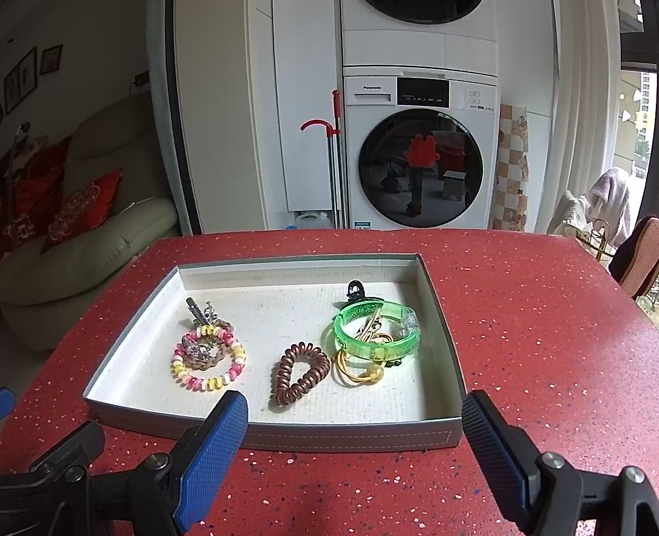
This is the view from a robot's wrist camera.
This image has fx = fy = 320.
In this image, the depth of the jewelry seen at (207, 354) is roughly 0.265 metres.
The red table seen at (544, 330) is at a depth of 0.266 metres.
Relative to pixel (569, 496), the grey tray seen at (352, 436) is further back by 0.130 metres.
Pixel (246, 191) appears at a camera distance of 1.043 metres.
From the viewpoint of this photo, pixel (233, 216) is 1.095 metres away.
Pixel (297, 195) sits 1.364 metres from the camera.
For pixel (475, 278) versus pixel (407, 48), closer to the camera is pixel (475, 278).
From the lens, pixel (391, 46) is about 0.972 metres away.
